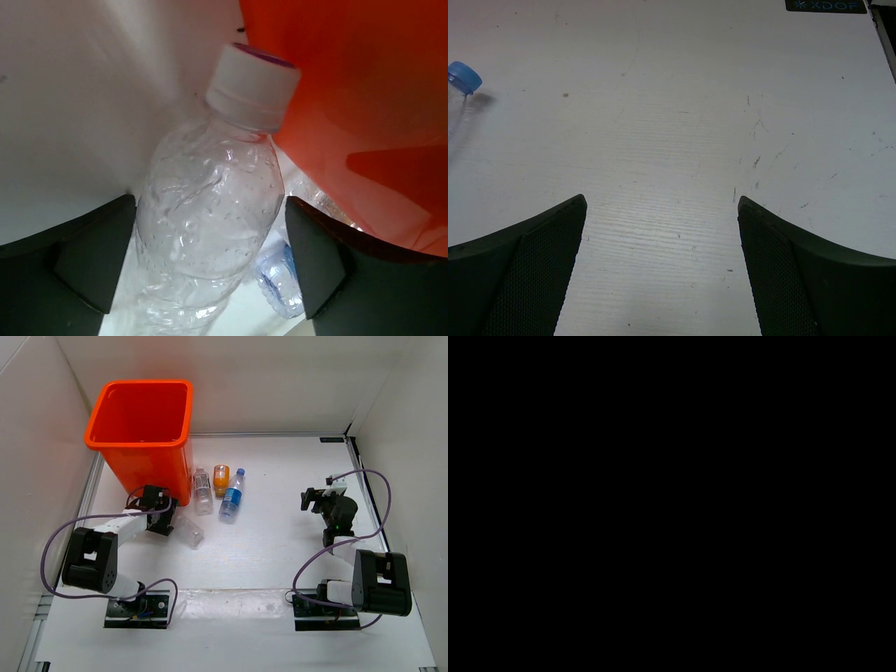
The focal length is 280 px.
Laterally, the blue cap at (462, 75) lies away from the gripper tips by 0.221 m to the left.
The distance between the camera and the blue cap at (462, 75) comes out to 0.291 m.
